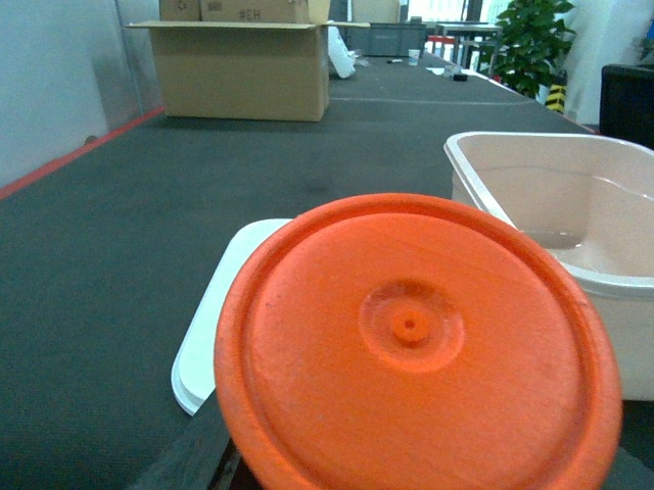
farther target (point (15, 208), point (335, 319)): point (15, 208)
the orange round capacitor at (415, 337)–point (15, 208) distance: 80.4 cm
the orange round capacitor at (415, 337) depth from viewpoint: 6.5 cm
